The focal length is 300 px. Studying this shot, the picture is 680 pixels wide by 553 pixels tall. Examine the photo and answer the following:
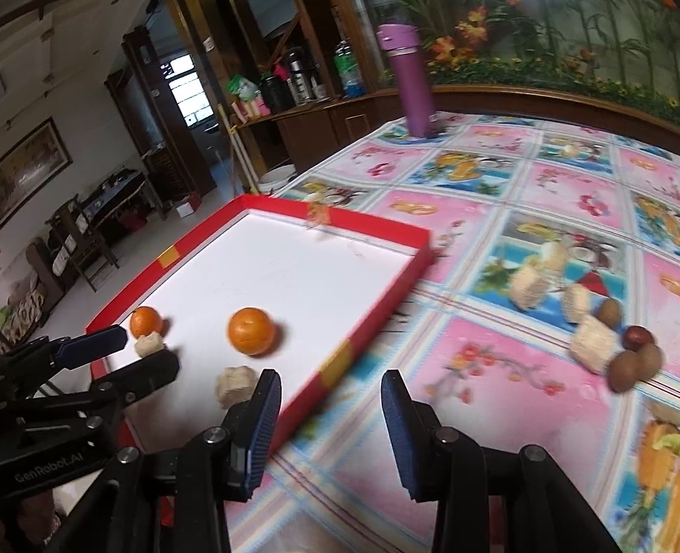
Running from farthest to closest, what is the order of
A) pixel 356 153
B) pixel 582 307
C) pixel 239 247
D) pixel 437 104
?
pixel 437 104
pixel 356 153
pixel 239 247
pixel 582 307

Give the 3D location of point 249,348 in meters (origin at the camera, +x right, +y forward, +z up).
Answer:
(-0.059, 0.186, -0.046)

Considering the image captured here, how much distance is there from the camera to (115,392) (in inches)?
3.88

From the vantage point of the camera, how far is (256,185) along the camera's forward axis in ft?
6.893

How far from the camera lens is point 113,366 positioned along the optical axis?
228mm

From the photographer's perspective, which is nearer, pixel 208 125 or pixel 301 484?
pixel 301 484

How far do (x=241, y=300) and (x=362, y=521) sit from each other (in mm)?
196

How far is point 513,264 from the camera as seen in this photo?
209mm

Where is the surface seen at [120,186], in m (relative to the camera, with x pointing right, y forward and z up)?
(-2.582, 2.798, 1.126)

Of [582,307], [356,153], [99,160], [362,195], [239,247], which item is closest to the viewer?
[582,307]

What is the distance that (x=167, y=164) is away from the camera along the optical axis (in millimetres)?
3302

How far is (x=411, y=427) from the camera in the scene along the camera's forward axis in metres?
0.079

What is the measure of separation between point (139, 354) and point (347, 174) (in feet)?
1.156

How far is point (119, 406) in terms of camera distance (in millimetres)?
95

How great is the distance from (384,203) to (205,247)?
219 mm

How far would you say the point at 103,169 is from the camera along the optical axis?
3.379 metres

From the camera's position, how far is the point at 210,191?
344.6cm

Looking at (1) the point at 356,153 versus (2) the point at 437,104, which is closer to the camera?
(1) the point at 356,153

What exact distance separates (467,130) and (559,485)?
56.7 cm

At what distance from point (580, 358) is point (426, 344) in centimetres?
9.9

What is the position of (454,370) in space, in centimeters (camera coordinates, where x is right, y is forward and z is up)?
(6.6, 16.0, -5.3)

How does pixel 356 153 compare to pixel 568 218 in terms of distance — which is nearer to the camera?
pixel 568 218

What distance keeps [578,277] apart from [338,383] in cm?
19.4
